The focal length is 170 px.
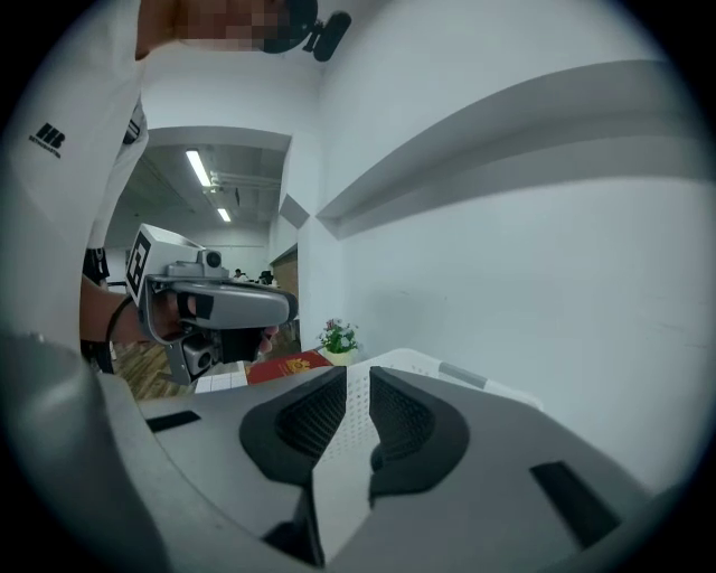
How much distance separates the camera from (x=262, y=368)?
45.2cm

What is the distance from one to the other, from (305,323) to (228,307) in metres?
1.140

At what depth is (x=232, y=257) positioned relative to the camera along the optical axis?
4.354 metres

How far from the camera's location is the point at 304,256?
1113 millimetres

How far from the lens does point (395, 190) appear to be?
601 millimetres

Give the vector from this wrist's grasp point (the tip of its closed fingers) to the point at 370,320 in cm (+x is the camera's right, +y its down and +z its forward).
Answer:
(7.0, 14.0, 67.6)

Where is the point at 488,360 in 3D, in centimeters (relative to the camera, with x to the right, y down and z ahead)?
(33.5, 20.6, 33.5)

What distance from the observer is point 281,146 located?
3.372 ft

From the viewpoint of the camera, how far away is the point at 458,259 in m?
0.411

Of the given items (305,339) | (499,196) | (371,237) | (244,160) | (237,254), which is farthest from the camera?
(237,254)

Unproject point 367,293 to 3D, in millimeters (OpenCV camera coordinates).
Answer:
(48, 64, 803)

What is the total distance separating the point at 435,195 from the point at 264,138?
132.0 cm

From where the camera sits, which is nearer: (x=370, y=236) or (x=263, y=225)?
(x=370, y=236)

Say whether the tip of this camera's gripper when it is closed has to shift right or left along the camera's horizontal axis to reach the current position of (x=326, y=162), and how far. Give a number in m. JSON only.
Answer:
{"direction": "left", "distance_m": 0.177}

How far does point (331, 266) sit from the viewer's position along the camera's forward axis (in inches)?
41.01

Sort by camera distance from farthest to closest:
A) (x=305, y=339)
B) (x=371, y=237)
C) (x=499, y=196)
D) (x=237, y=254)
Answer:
(x=237, y=254)
(x=305, y=339)
(x=371, y=237)
(x=499, y=196)

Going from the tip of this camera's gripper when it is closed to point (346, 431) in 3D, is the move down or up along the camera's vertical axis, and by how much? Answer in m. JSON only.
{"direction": "down", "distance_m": 0.214}

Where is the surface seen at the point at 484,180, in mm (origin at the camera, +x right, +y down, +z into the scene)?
(323, -254, 320)

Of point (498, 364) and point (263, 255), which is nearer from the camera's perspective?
point (498, 364)

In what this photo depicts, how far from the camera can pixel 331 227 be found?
1023 mm

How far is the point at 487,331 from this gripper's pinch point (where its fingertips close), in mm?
414

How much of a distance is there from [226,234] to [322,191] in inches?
202.51

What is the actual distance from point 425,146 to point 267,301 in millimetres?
514

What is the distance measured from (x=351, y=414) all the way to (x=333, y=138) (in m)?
1.154

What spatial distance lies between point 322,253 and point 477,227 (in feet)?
2.754

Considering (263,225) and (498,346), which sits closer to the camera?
(498,346)

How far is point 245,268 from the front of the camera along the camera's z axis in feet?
14.984
